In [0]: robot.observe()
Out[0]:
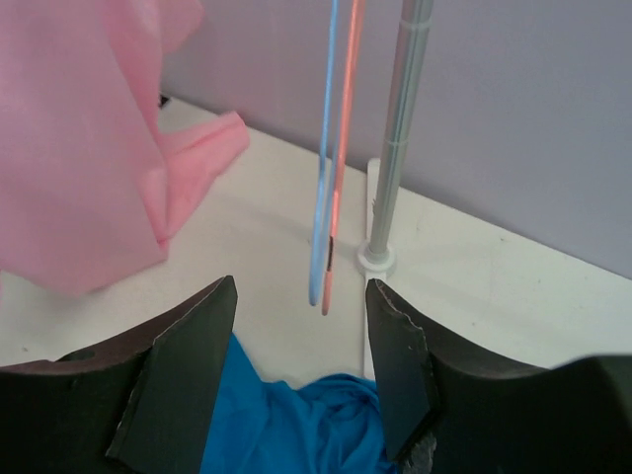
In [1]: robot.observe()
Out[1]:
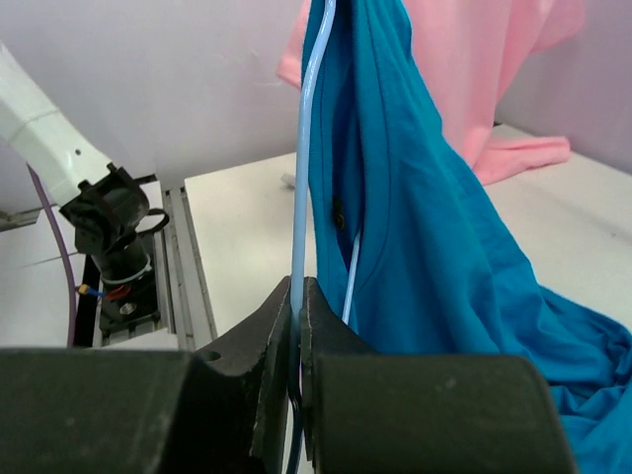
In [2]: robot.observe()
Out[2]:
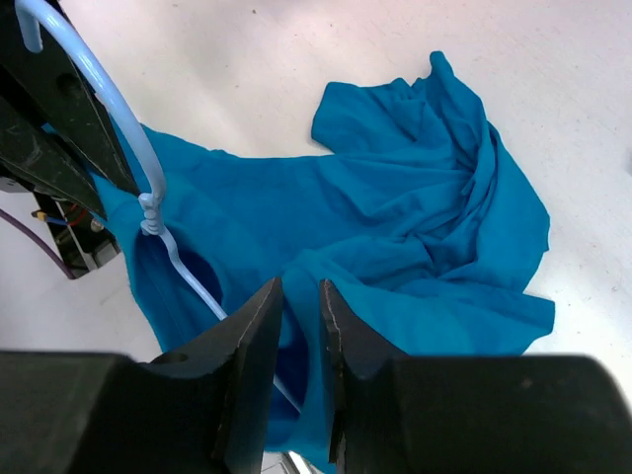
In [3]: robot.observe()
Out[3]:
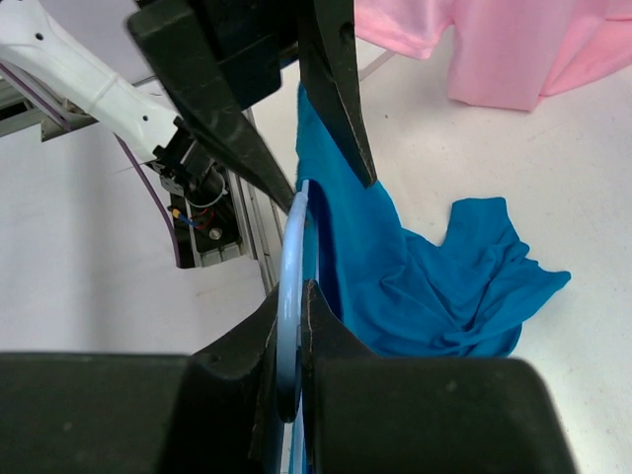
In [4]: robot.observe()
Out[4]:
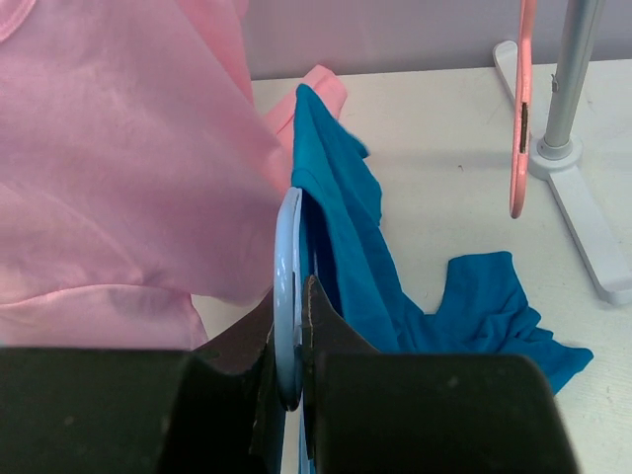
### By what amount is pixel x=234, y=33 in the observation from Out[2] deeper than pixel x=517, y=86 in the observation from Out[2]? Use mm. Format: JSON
{"estimate_mm": 98}

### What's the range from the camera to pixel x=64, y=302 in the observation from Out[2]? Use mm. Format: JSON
{"estimate_mm": 456}

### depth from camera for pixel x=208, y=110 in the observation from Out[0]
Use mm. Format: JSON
{"estimate_mm": 760}

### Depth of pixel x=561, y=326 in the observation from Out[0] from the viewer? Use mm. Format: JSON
{"estimate_mm": 536}

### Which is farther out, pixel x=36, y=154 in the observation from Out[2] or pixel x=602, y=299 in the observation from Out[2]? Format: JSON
{"estimate": "pixel x=602, y=299 in the observation from Out[2]"}

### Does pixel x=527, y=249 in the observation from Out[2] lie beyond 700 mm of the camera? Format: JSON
{"estimate": false}

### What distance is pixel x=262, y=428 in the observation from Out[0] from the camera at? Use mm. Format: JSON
{"estimate_mm": 409}

